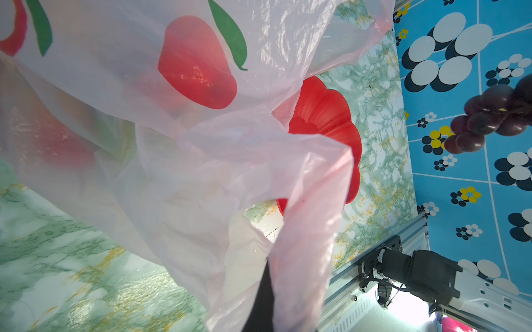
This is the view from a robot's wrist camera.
<question>How far away from the viewer does the red flower-shaped dish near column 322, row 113 sit (inches)? A rough figure will do. Tell me briefly.</question>
<answer>Estimated at 15 inches.</answer>
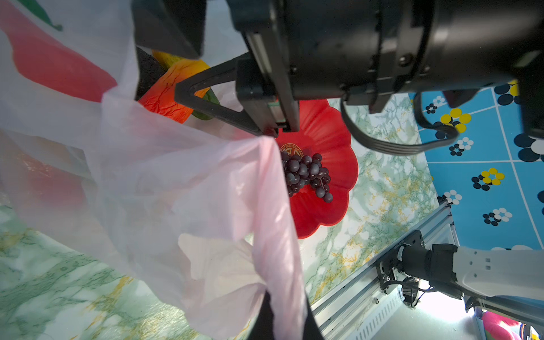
<question>How far away from the viewer does the red flower-shaped dish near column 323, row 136 sit (inches)? A rough figure will do. Tell me briefly.</question>
<answer>Estimated at 16 inches.</answer>
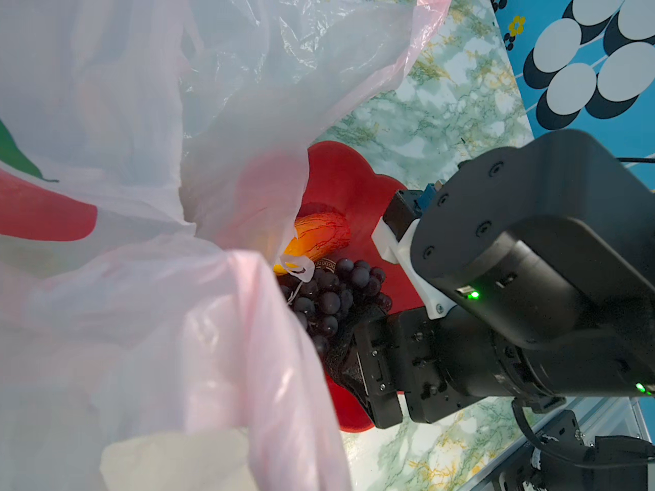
<question>How far away from the viewer does the red dish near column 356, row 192 sit (inches)? A rough figure will do. Tell me briefly.</question>
<answer>Estimated at 15 inches.</answer>
